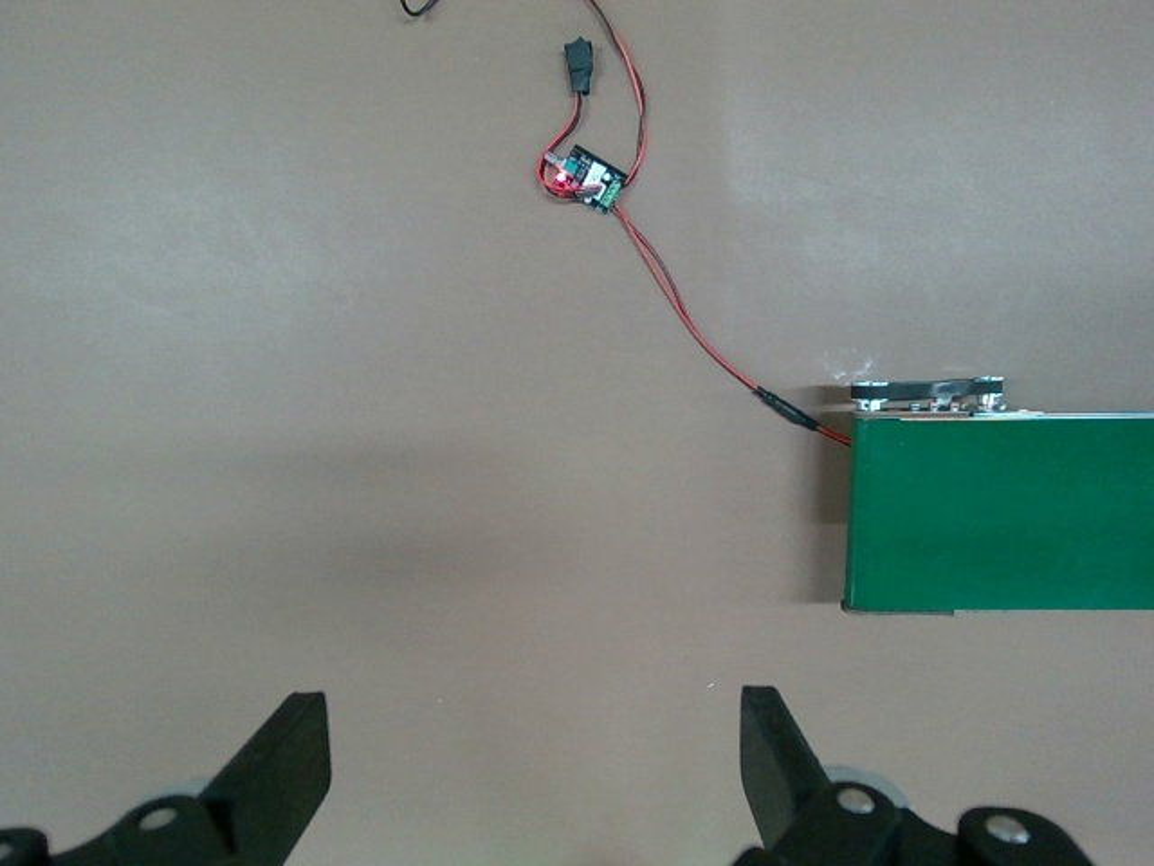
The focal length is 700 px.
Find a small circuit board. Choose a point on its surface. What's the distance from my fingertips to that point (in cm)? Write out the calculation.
Where the fingertips would meet: pixel (539, 705), depth ≈ 16.4 cm
Small circuit board: pixel (583, 166), depth ≈ 54.9 cm
Forward = object depth − fingertip depth = 54.9 − 16.4 = 38.5 cm
Right of the fingertips ≈ 1.1 cm
Down from the fingertips ≈ -27.8 cm
Distance = √(forward² + right² + down²) = √(38.5² + 1.1² + (-27.8)²) = 47.5 cm
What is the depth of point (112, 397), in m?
0.616
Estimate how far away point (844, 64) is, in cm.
53.4
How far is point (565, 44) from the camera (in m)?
0.544
